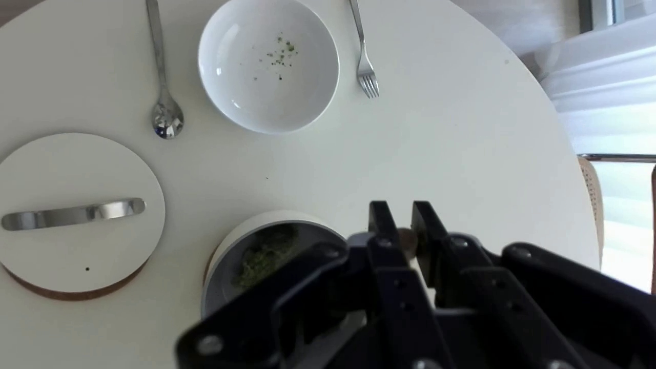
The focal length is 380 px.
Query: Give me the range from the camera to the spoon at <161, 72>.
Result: approximately 19.4 inches
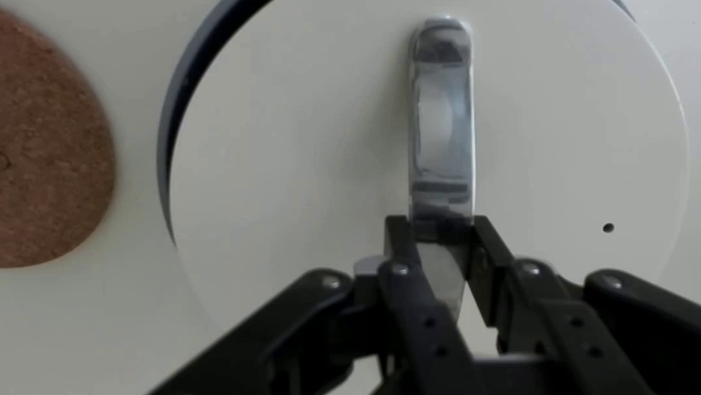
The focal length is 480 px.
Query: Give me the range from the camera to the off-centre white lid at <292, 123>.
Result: approximately 7.2 inches
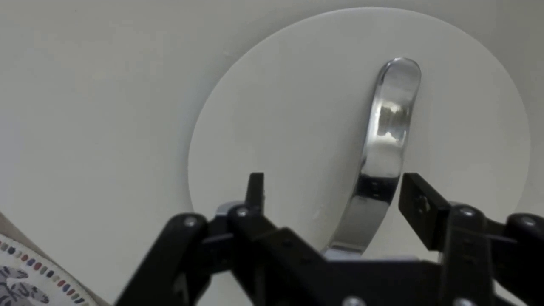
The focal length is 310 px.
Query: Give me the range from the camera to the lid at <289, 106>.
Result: approximately 7.0 inches
